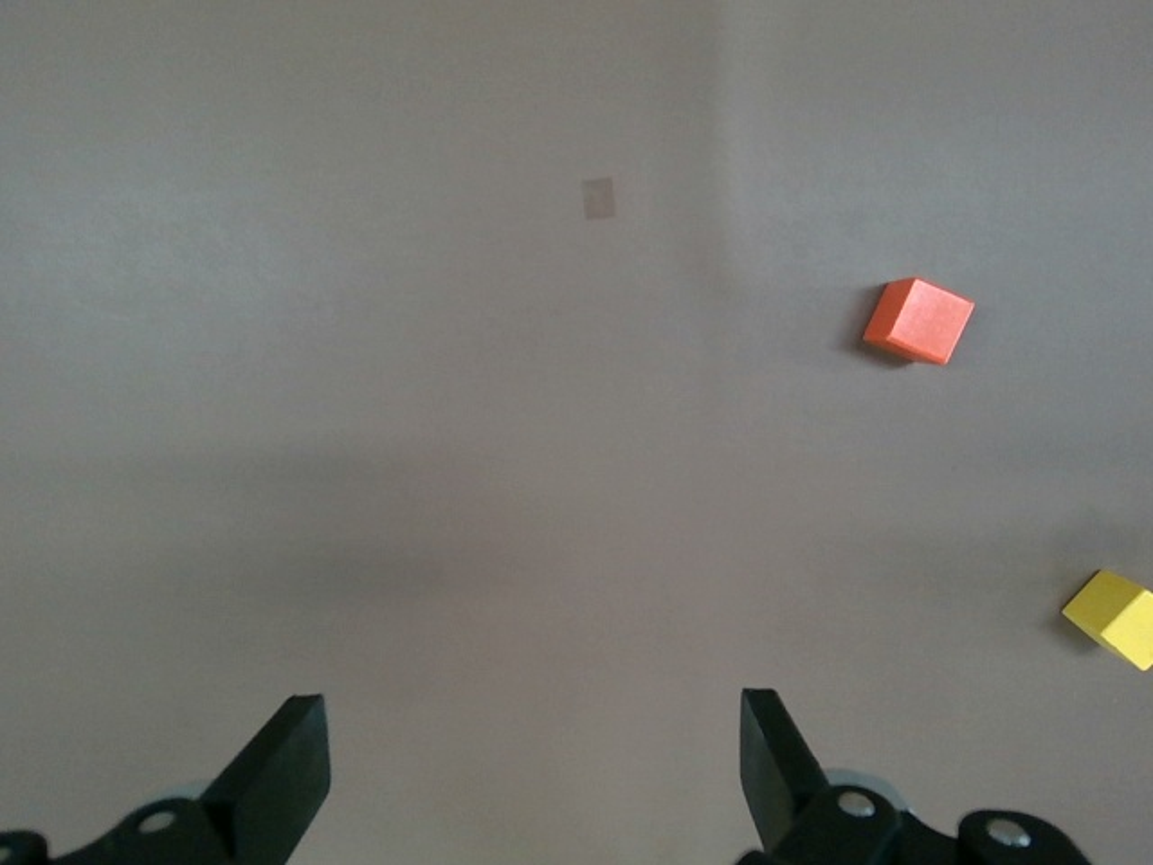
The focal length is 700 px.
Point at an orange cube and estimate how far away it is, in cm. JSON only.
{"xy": [917, 319], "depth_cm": 49.8}
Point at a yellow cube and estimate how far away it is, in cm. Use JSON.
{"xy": [1114, 615], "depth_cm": 53.7}
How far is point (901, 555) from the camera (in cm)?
57.3
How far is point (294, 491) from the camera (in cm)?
56.9
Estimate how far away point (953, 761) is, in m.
0.60
